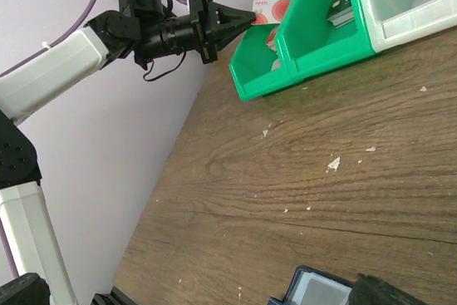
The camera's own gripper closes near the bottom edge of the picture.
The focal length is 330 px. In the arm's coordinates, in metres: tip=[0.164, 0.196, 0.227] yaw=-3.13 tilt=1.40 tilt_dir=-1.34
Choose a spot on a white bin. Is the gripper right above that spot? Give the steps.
White bin: pixel (409, 16)
Where the gripper would land: below the picture
Offset right in the picture: about 0.132 m
Offset up in the picture: about 0.302 m
Picture right, in the arm's axes = (cos(yaw), sin(yaw)) = (cos(-3.13), sin(-3.13)) = (-1.000, -0.012)
Picture up, in the arm's axes = (-sin(yaw), cos(yaw)) = (0.012, -1.000)
Move = offset right * picture right + offset up * picture up = 0.132 * (-1.000, -0.012) + 0.302 * (0.012, -1.000) = (-0.128, -0.304) m
Goal = tip + move = (0.164, 0.196) + (-0.128, -0.304) = (0.036, -0.108) m
Distance to move = sqrt((-0.128)^2 + (-0.304)^2) = 0.330 m
Lined up (within 0.02 m)? 0.330 >= 0.02, so no
